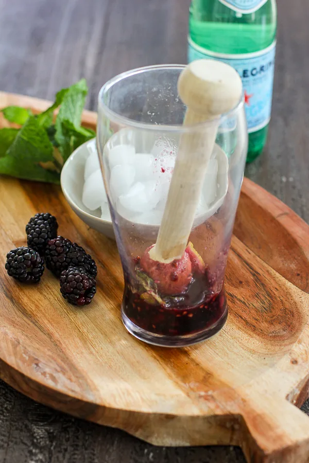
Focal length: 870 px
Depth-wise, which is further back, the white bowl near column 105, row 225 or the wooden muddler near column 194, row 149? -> The white bowl sits farther back.
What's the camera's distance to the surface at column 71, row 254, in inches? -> Looks like 23.9 inches.
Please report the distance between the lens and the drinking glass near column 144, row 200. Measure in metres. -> Looks like 0.543 metres.
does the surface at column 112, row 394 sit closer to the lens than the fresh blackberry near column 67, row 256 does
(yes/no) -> yes
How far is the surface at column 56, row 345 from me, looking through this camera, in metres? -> 0.554 metres.
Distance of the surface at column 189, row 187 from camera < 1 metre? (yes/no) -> yes
